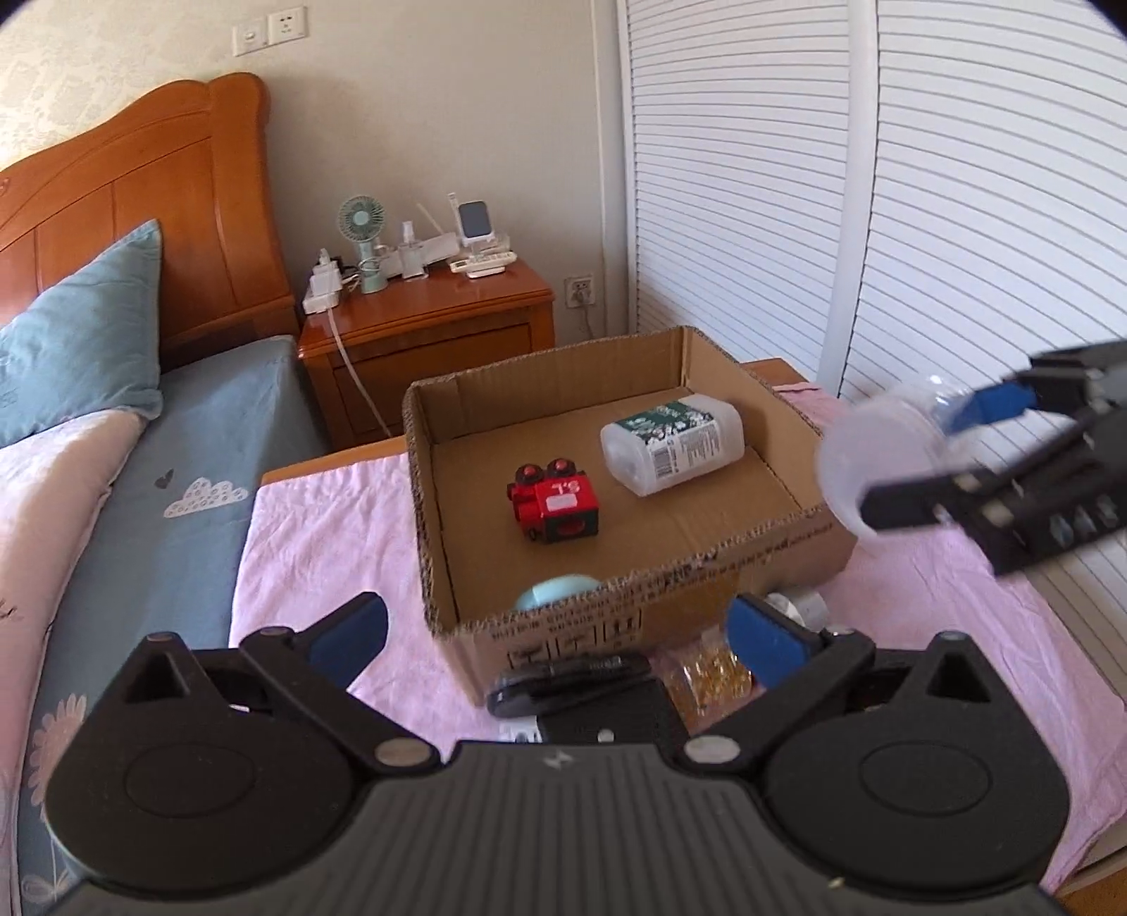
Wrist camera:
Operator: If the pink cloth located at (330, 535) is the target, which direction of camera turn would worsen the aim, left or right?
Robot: right
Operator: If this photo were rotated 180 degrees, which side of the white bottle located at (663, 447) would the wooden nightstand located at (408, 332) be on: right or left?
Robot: right
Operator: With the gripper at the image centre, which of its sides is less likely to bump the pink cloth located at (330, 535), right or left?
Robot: right
